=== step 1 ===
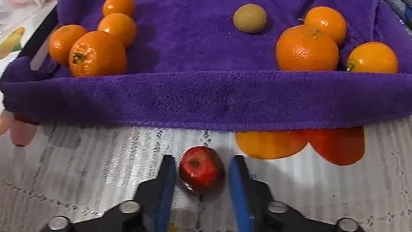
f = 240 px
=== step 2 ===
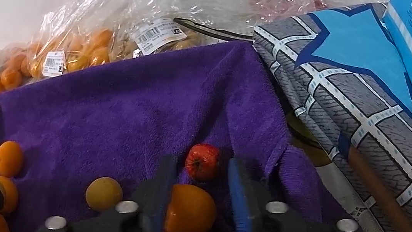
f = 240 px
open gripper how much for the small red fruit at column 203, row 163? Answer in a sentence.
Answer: The true width of the small red fruit at column 203, row 163 is 2.1 centimetres.
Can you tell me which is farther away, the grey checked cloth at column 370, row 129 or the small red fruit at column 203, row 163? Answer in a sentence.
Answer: As for the grey checked cloth at column 370, row 129 and the small red fruit at column 203, row 163, the farther away is the small red fruit.
